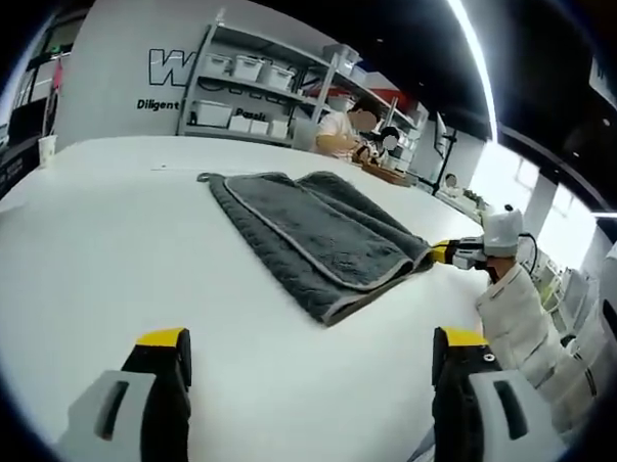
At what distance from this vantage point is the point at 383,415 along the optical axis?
104 millimetres

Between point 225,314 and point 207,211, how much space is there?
7.29 inches

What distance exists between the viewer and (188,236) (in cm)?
22.5

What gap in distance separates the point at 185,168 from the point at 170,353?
0.48 m

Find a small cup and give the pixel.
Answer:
(45, 149)

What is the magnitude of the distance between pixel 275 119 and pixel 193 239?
2895mm

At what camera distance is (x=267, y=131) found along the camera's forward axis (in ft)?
8.21

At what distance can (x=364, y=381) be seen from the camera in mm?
130

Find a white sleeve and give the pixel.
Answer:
(519, 318)

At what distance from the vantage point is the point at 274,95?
247.3cm

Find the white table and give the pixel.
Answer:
(101,247)

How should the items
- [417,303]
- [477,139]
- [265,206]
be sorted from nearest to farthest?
[417,303] < [265,206] < [477,139]

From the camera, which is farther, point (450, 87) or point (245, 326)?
point (450, 87)

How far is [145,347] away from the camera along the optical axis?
6.7cm

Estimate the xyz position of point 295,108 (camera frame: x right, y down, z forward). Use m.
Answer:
(-0.198, -1.800, 2.827)

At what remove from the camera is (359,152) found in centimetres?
150.5

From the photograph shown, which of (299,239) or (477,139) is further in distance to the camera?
(477,139)

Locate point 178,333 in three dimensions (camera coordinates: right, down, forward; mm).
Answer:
(-67, 52, 87)

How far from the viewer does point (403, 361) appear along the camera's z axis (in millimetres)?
153

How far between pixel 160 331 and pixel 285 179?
39.6 centimetres
